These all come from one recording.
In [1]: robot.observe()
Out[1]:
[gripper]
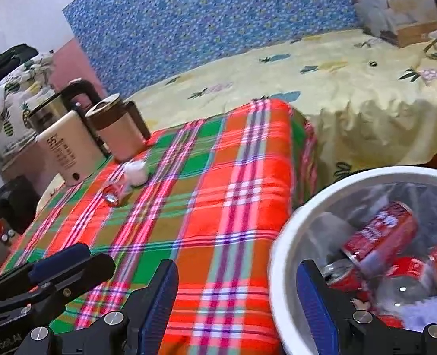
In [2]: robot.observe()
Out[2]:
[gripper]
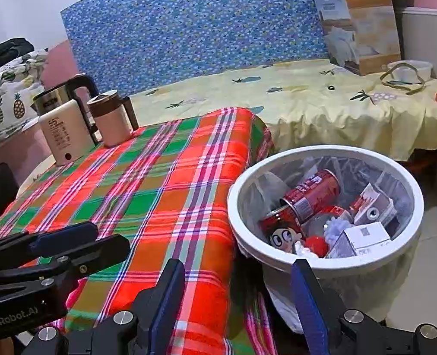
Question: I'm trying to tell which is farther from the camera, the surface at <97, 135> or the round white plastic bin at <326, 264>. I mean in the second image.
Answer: the surface at <97, 135>

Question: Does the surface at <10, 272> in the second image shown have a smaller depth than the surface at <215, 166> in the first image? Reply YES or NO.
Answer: YES

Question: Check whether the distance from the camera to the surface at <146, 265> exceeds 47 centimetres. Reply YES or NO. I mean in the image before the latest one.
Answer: NO

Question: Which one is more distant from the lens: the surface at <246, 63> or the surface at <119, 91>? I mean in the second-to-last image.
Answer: the surface at <119, 91>

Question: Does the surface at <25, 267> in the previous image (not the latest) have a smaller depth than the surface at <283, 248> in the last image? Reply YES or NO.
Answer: YES

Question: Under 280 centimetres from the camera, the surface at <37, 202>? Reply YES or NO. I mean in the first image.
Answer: YES

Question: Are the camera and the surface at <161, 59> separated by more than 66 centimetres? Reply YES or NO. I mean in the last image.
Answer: YES

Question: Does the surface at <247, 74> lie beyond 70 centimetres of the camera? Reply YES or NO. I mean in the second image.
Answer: YES

